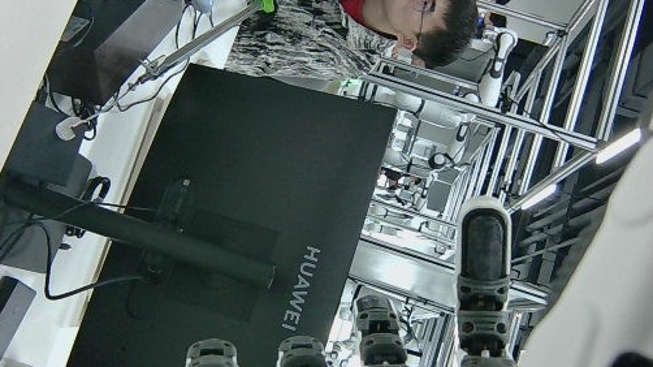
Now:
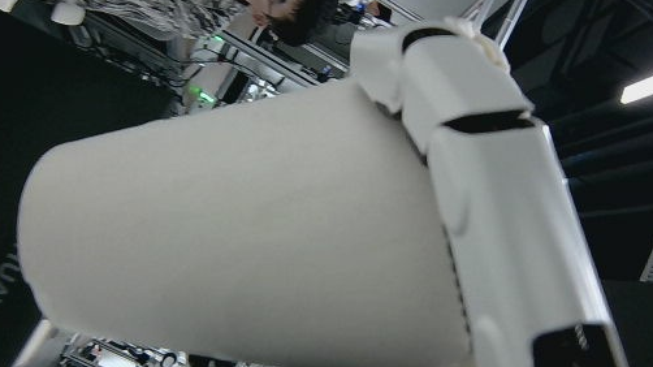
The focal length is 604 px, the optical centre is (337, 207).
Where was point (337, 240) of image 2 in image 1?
out of view
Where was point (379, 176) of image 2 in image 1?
out of view
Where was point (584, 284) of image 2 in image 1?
on the gripper
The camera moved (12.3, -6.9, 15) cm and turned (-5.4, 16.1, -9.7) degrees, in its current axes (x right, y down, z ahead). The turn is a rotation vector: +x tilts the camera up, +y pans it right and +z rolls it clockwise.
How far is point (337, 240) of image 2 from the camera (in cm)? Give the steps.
Same point in image 1: out of view, so can't triangulate
Estimated depth: about 11.2 cm
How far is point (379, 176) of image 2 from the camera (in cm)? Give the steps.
Same point in image 1: out of view, so can't triangulate
Estimated depth: about 11.3 cm
